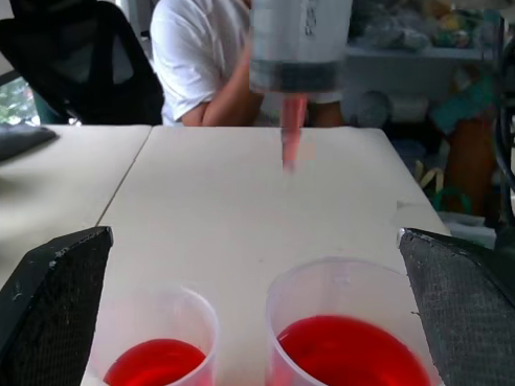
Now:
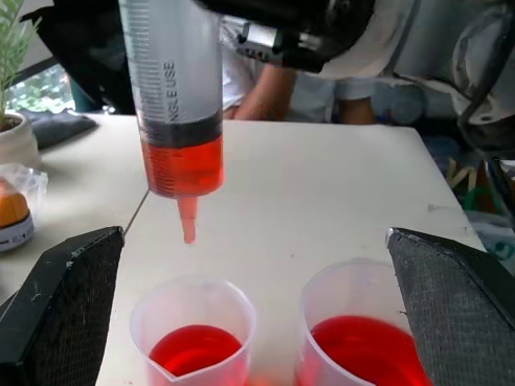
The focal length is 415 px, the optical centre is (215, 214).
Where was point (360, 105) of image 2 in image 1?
[330, 109]
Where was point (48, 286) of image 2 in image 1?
on the gripper
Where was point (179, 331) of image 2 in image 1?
[139, 346]
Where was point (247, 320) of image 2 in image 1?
[210, 330]
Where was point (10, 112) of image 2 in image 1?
out of view
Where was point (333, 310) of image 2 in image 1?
[304, 314]
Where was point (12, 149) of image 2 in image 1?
out of view
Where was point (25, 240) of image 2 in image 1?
out of view
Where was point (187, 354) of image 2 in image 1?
[148, 371]
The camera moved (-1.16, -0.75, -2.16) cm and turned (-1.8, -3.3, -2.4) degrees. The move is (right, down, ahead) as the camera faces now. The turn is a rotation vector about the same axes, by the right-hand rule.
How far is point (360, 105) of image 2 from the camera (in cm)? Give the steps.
Same point in image 1: (330, 109)
Lens distortion: small
Without the rotation = (330, 109) rotated by (1.8, 3.3, 2.4) degrees = (362, 99)
Shift in y = 99 - 105 = -6 px, too small to triangulate
Estimated depth ≈ 106.3 cm
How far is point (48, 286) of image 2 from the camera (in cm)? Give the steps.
Same point in image 1: it moves with the camera, so can't triangulate
Estimated depth ≈ 6.9 cm
